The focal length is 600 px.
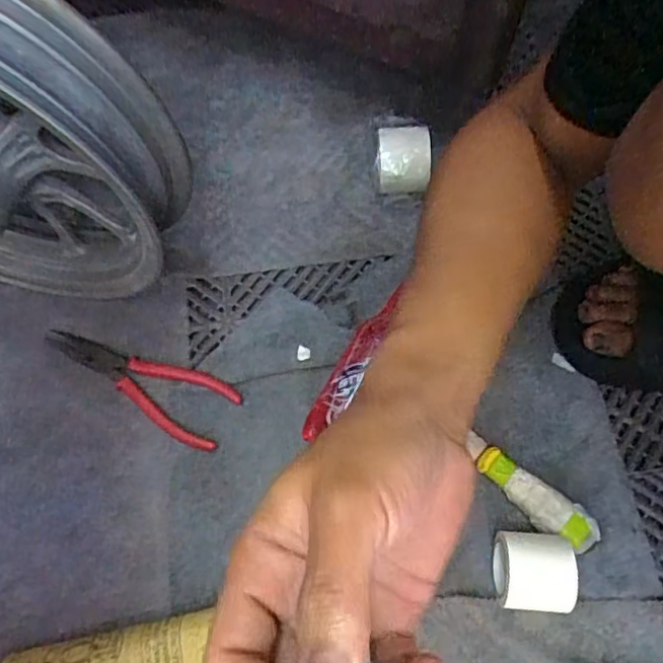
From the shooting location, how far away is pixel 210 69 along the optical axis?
70.8cm

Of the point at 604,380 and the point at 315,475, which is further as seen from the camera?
the point at 604,380

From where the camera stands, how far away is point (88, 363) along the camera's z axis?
22.07 inches

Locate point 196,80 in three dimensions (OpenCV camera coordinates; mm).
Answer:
(-157, -291, 699)

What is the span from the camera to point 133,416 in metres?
0.537

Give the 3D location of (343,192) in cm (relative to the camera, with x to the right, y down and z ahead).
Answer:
(1.2, -14.8, 64.1)

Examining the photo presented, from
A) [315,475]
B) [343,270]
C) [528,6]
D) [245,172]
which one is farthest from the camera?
[245,172]

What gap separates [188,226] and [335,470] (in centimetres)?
46.8

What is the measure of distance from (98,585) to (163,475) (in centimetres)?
9.7

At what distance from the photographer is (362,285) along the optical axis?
23.12 inches

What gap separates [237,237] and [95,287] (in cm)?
14.6

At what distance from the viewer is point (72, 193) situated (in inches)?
19.81

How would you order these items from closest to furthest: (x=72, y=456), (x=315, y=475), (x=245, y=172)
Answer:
(x=315, y=475) → (x=72, y=456) → (x=245, y=172)

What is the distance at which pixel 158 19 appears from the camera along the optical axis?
0.776 m

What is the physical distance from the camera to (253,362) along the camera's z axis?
548mm

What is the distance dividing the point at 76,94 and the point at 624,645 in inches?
22.00

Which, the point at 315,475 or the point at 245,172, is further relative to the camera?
the point at 245,172

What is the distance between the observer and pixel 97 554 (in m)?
0.498

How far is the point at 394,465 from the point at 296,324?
359 mm

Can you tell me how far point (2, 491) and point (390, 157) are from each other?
0.460 m

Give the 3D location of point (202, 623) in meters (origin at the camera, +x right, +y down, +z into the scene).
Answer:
(-0.094, 0.212, 0.439)

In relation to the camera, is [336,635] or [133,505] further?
[133,505]

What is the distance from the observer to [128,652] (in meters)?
0.435
